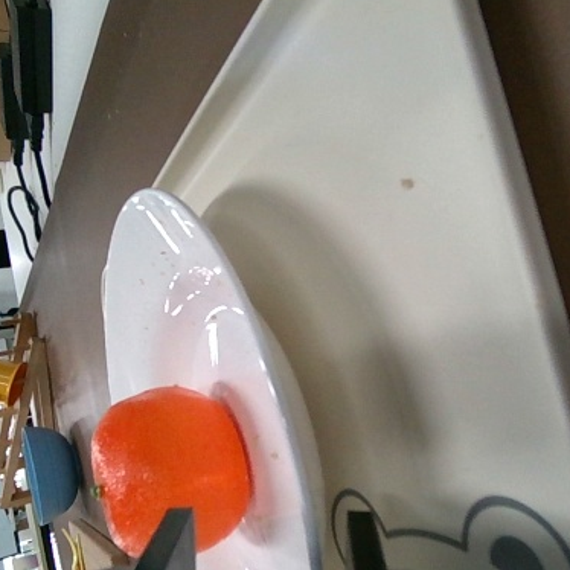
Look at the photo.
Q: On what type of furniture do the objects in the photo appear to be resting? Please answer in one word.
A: Table
Q: How far away is the plate seen at (262, 421) from the hand's fingertips, in millimetres? Return JSON.
A: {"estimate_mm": 70}
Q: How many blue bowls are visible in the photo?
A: There is one blue bowl visible.
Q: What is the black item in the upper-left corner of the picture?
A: A black power adapter with cables
